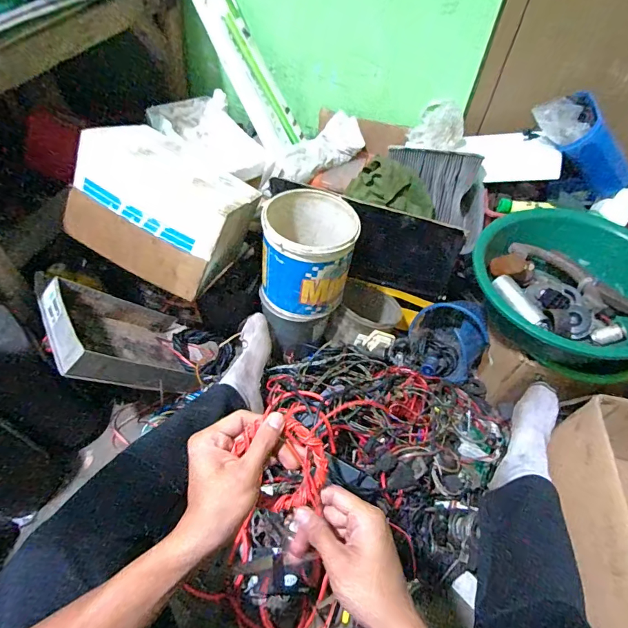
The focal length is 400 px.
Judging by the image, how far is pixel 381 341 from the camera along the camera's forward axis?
877mm

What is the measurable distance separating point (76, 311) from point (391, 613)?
74.7cm

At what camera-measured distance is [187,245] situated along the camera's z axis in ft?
2.37

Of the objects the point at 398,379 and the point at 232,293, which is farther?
the point at 232,293

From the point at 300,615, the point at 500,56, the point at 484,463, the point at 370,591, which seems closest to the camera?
the point at 370,591

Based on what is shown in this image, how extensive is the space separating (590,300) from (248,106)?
85.2 cm

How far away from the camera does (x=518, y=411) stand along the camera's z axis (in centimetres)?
75.7

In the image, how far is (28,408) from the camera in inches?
28.01

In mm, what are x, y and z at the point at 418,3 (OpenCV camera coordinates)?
(218, -639, 840)

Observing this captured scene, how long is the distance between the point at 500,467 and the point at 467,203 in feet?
1.88

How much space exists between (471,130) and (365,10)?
1.197 feet

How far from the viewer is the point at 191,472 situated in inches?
13.58

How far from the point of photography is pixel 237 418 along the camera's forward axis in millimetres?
369

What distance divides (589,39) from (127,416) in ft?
4.14

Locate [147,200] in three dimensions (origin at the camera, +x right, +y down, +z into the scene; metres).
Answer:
(-0.280, -0.191, 0.692)

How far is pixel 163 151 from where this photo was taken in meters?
0.78

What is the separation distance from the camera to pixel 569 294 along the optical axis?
30.95 inches

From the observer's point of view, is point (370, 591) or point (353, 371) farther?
point (353, 371)

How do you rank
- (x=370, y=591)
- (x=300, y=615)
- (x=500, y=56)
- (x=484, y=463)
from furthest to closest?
(x=500, y=56), (x=484, y=463), (x=300, y=615), (x=370, y=591)

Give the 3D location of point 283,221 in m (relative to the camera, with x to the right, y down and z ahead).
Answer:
(-0.063, -0.196, 0.862)

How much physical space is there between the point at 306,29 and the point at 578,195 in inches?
29.00

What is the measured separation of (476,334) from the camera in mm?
878

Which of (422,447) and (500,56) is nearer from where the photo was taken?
(422,447)
